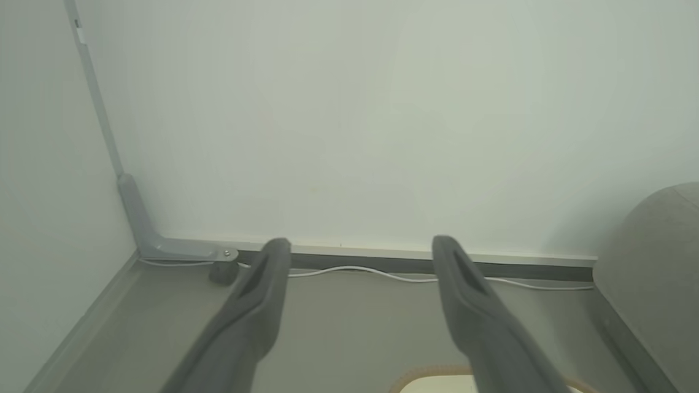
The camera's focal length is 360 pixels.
how much farther is the spot at (x=152, y=260) compared to the spot at (x=273, y=149)
A rough figure will do. Spell it out.
=> five inches
Please report the distance between the lens and the spot at (x=322, y=27). A rough figure will do. Spell it out.
=> twenty-four inches
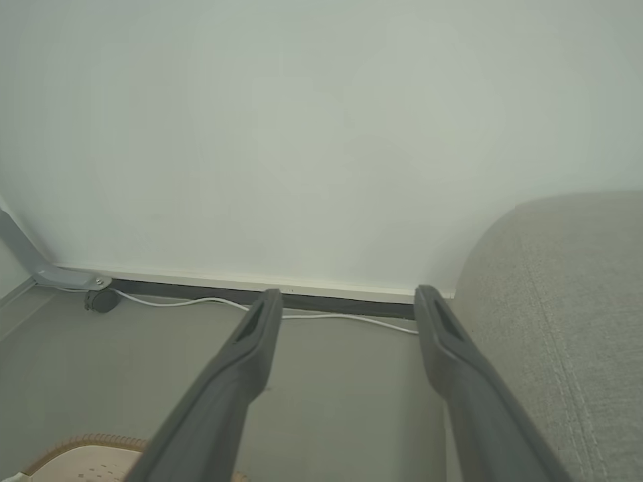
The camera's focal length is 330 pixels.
how much farther is the spot at (x=55, y=65) compared to the spot at (x=516, y=177)
A rough figure will do. Spell it out.
=> four inches
Please report the distance between the lens and the spot at (x=562, y=372). A rough figure will do. Spell it out.
=> six inches
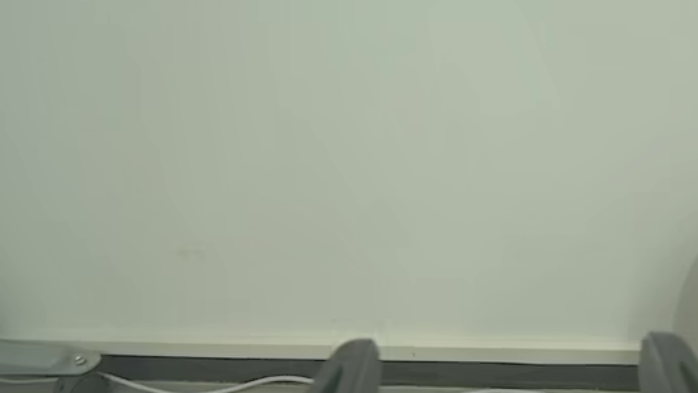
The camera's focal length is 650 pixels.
Please report the distance between the lens and the spot at (x=554, y=379). A rough figure will do. Spell it out.
=> thirty inches
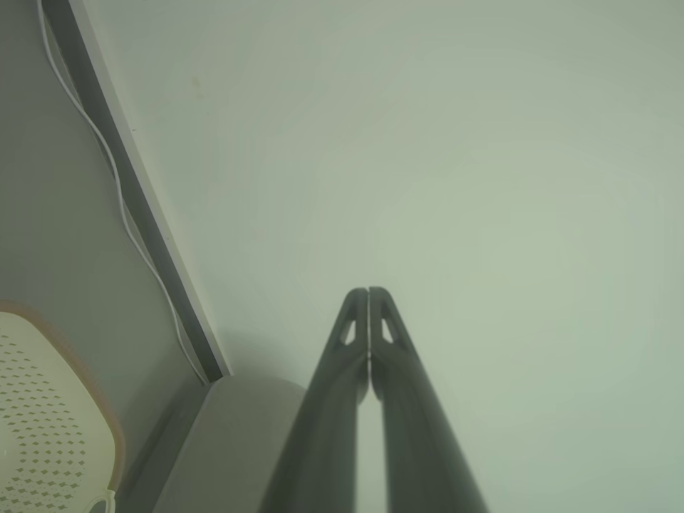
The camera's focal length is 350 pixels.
Please report the distance between the lens and the spot at (x=163, y=193). A rough figure will do. Spell it out.
=> twenty-eight inches
